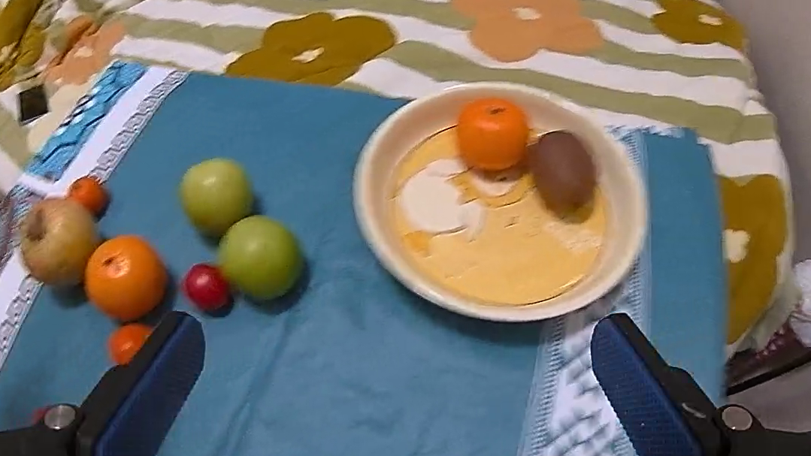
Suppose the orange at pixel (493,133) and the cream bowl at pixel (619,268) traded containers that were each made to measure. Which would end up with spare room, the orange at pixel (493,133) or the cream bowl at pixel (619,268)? the orange
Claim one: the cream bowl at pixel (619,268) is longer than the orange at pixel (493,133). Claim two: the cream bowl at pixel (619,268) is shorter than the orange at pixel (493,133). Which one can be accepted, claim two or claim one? claim one
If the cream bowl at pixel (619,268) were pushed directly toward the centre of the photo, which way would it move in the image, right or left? left
